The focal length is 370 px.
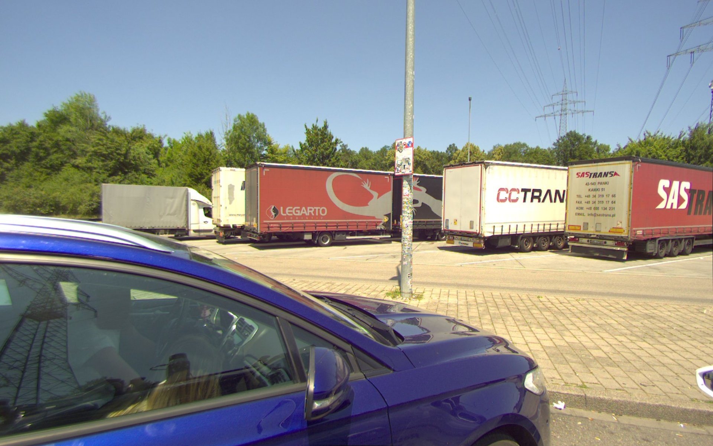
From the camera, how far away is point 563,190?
1600 centimetres

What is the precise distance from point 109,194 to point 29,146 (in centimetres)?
2902

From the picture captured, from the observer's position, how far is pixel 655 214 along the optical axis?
1550 cm

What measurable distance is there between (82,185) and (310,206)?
71.9 ft

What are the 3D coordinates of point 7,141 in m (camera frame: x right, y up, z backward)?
(-35.43, 8.13, -36.86)

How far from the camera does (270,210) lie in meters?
17.6

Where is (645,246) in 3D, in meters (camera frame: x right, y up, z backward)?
(11.99, -0.84, -15.31)

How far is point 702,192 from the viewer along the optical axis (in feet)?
58.4

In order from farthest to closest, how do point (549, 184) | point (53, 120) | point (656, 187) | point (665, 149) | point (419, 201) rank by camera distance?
point (53, 120) → point (665, 149) → point (419, 201) → point (549, 184) → point (656, 187)

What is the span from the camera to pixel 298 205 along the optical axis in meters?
18.3

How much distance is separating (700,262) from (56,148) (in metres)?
57.2

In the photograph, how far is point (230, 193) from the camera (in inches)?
784

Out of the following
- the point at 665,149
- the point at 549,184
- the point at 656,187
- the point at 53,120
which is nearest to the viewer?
the point at 656,187

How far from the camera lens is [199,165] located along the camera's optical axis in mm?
36600

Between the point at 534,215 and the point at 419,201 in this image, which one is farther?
the point at 419,201

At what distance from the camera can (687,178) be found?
16.9 metres

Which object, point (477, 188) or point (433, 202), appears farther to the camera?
point (433, 202)

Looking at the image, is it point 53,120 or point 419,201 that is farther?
point 53,120

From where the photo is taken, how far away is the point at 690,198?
17.1 metres

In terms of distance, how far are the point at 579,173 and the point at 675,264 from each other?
187 inches

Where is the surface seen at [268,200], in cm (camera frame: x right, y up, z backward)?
(-434, 116, -1756)

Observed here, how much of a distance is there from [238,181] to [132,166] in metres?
24.5

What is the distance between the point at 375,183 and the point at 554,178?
30.0ft
